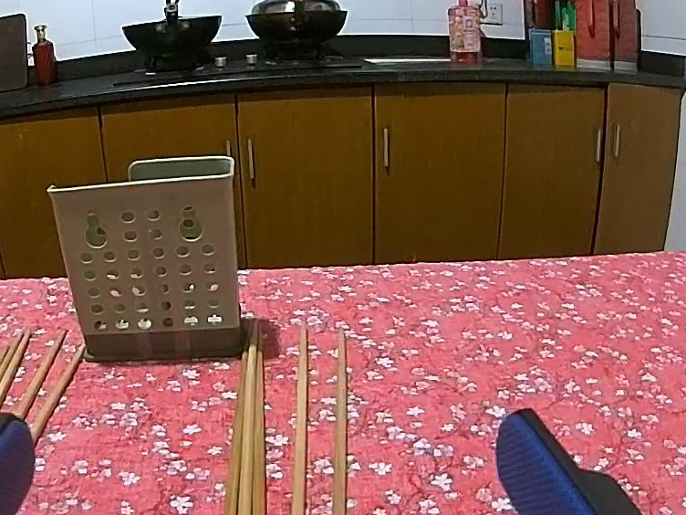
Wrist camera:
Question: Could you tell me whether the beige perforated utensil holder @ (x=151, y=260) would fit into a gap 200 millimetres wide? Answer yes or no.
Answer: yes

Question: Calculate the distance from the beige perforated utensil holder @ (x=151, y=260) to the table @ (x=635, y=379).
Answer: 376 millimetres

